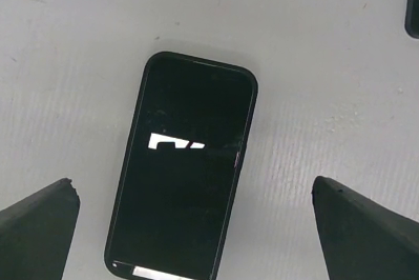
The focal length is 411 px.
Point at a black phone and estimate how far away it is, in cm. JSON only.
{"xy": [182, 171], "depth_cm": 26.6}
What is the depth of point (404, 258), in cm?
8.4
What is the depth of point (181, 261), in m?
0.267
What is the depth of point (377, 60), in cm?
27.4
